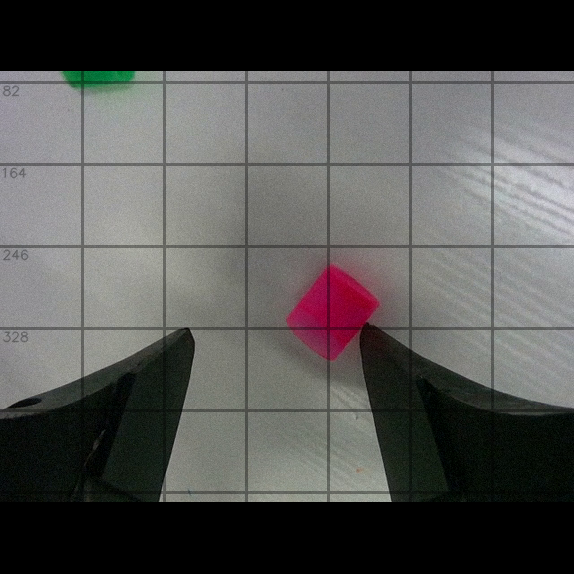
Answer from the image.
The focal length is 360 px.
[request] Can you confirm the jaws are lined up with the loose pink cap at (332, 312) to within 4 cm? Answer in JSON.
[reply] {"result": true}
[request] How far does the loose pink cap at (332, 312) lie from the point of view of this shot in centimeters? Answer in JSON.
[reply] {"result_cm": 14.3}
